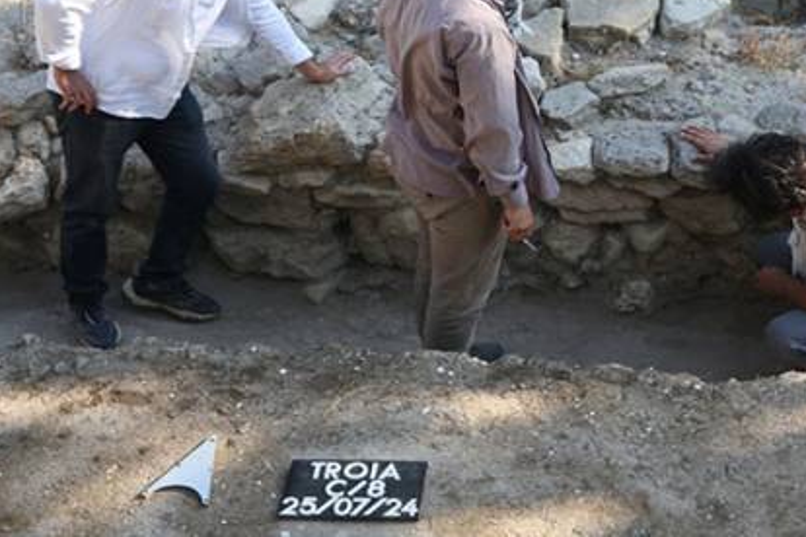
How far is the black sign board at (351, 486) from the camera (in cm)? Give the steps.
Endpoints: (280, 490), (424, 490)
Actual size ≈ 34.7 cm
Size in pixels = 424 − 280 = 144 px
Focal length ≈ 1310 px
Distance = focal length × actual size ÷ size in pixels = 1310 × 34.7 ÷ 144 = 315.7 cm
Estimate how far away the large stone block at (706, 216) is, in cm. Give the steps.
Endpoints: (659, 208), (744, 219)
Actual size ≈ 31.4 cm
Size in pixels = √((744 − 659)² + (219 − 208)²) = 86 px
Distance = focal length × actual size ÷ size in pixels = 1310 × 31.4 ÷ 86 = 478.3 cm
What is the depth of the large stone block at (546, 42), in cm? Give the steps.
Endpoints: (549, 7), (552, 77)
Actual size ≈ 26.7 cm
Size in pixels = √((552 − 549)² + (77 − 7)²) = 70 px
Distance = focal length × actual size ÷ size in pixels = 1310 × 26.7 ÷ 70 = 499.7 cm
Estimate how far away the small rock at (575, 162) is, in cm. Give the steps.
Endpoints: (579, 134), (579, 184)
Actual size ≈ 17.9 cm
Size in pixels = 184 − 134 = 50 px
Distance = focal length × actual size ÷ size in pixels = 1310 × 17.9 ÷ 50 = 469.0 cm
